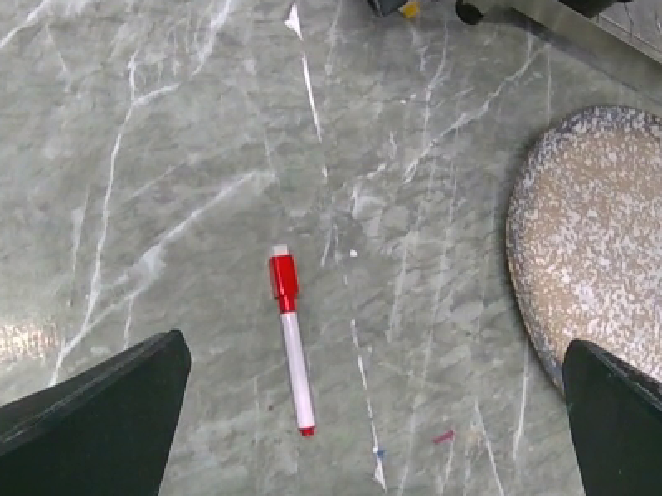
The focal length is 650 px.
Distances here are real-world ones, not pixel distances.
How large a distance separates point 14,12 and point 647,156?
46.6 centimetres

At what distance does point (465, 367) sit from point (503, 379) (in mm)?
31

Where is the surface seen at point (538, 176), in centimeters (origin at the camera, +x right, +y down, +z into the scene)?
(15.4, -5.3, 47.2)

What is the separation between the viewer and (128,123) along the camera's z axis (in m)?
0.39

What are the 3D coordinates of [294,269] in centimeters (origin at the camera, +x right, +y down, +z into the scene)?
(-2.1, 1.3, 38.8)

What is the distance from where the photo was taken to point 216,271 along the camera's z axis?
0.38 meters

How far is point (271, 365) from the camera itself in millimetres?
380

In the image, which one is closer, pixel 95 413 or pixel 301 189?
pixel 95 413

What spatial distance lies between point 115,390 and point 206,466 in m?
0.26

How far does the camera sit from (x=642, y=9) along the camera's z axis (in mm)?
562

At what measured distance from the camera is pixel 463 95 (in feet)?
1.58

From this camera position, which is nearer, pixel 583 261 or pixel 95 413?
pixel 95 413

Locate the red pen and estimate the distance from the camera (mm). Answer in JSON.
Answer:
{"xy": [292, 345], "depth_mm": 379}

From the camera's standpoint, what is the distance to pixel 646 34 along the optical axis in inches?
21.84

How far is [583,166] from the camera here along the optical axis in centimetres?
49.6

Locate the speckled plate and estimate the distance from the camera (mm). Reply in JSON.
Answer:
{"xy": [637, 262], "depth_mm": 492}

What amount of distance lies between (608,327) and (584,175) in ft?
0.40

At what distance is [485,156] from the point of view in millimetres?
475

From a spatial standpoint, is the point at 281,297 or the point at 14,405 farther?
the point at 281,297
